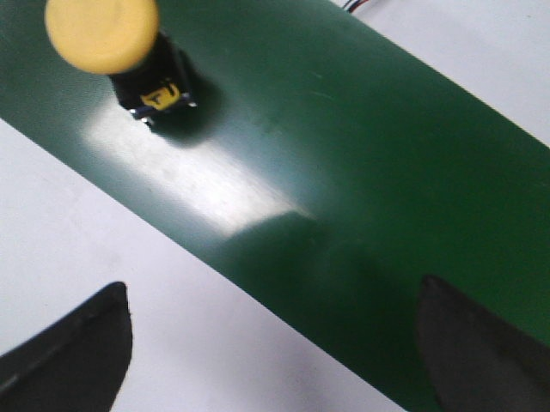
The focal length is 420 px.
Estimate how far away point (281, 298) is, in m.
0.21
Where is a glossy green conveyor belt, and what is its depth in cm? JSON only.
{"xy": [333, 173], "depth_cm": 21.5}
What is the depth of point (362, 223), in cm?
21.4
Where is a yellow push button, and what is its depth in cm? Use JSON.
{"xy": [104, 36], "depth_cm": 13.0}
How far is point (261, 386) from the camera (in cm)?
27.6
